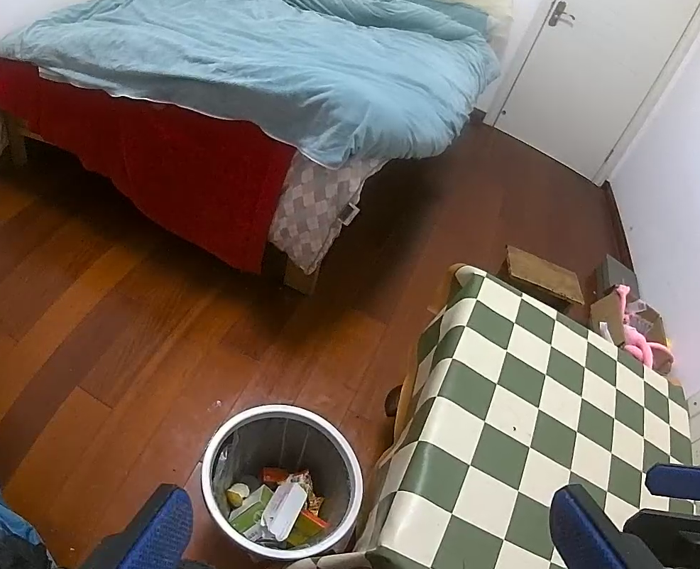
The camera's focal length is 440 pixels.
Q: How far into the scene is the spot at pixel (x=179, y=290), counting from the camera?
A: It's roughly 112.0 centimetres from the lens.
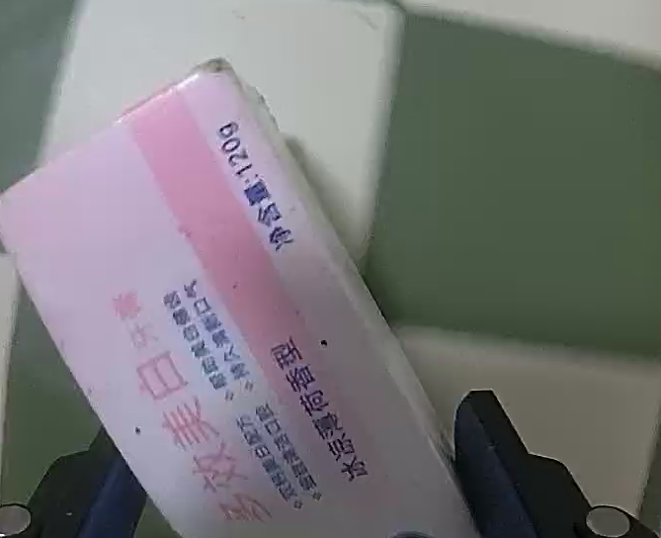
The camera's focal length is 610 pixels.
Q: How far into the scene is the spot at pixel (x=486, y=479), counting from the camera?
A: It's roughly 9.6 centimetres from the lens.
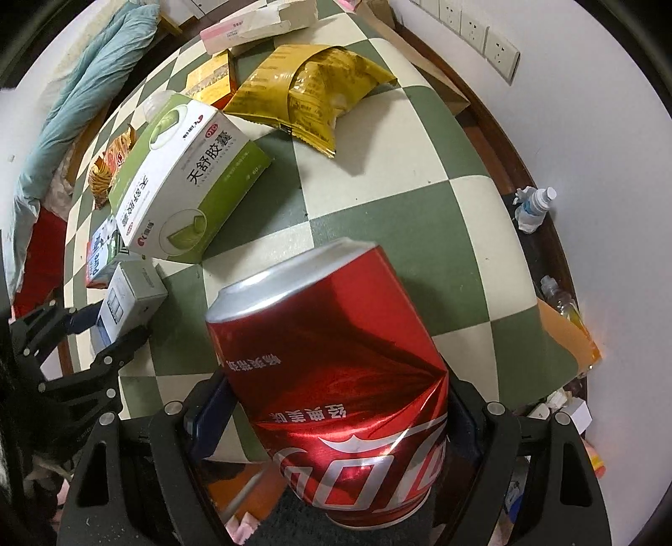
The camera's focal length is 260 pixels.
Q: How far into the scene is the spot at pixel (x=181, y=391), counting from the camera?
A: It's roughly 15.6 centimetres from the lens.
